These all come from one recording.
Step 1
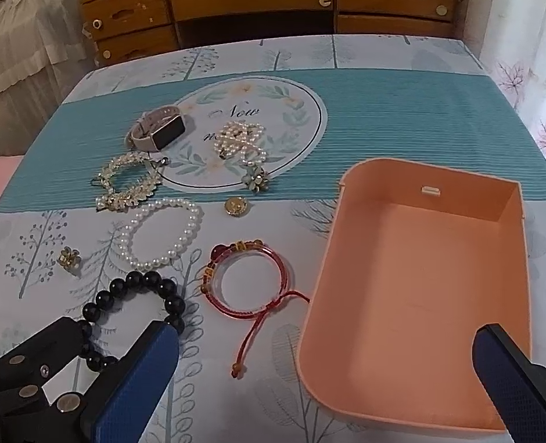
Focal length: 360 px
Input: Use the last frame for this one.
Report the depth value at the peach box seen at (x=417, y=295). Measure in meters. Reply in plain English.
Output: Seen from the camera, the peach box seen at (x=417, y=295) lies at a depth of 0.226 metres.
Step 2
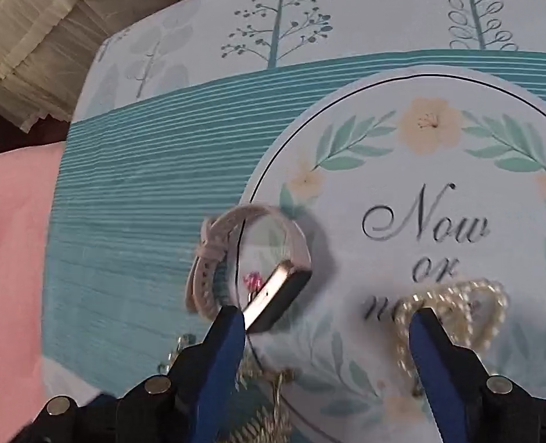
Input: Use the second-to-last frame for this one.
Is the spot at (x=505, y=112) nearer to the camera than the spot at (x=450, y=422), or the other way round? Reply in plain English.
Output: The nearer to the camera, of the spot at (x=450, y=422) and the spot at (x=505, y=112), is the spot at (x=450, y=422).
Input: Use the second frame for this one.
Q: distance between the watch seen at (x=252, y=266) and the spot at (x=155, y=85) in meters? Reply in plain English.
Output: The estimated distance from the spot at (x=155, y=85) to the watch seen at (x=252, y=266) is 0.178 metres.
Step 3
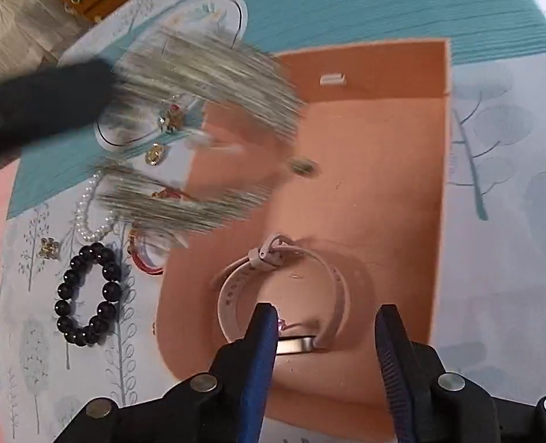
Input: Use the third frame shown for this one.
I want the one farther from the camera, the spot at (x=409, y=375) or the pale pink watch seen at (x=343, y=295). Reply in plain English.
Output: Ranking the spot at (x=409, y=375) and the pale pink watch seen at (x=343, y=295) by depth, the farther comes out as the pale pink watch seen at (x=343, y=295).
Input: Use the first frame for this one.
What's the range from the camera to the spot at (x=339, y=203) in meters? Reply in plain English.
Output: The z-distance from the camera to the spot at (x=339, y=203) is 0.230 metres.
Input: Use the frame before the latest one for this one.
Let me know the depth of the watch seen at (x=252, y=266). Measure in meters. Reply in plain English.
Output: Looking through the camera, the watch seen at (x=252, y=266) is about 0.187 metres away.
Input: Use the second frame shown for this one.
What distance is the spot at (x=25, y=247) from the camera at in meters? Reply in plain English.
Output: As far as I can tell, the spot at (x=25, y=247) is 0.591 metres from the camera.
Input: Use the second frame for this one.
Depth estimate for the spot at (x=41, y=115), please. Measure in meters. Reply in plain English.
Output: The photo places the spot at (x=41, y=115) at a depth of 1.506 metres.
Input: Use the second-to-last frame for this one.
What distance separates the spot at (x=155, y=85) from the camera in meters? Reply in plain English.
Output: Looking through the camera, the spot at (x=155, y=85) is about 0.265 metres away.
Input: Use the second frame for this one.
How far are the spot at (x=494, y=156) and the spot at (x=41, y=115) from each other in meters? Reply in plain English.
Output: A string stretched from the spot at (x=494, y=156) to the spot at (x=41, y=115) would measure 1.966 metres.
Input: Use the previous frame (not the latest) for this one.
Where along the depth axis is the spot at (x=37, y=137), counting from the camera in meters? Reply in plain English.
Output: The spot at (x=37, y=137) has a depth from the camera of 1.725 metres.
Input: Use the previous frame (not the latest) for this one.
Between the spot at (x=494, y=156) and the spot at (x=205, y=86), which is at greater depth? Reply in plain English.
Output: Of the two, the spot at (x=494, y=156) and the spot at (x=205, y=86), the farther is the spot at (x=205, y=86).
